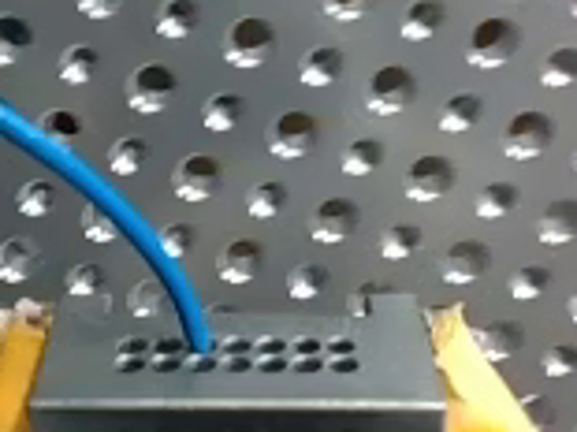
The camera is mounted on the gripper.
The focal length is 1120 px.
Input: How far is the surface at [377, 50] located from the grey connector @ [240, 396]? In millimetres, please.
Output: Approximately 113 mm.
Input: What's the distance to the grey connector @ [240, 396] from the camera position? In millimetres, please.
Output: It's 110 mm away.
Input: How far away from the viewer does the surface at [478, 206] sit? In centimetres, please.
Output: The surface at [478, 206] sits about 22.5 cm away.
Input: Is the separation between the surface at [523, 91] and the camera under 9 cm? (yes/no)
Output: No.
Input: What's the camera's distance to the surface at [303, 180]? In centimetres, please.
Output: Around 21.8 cm.
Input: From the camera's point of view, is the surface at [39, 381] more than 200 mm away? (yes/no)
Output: No.
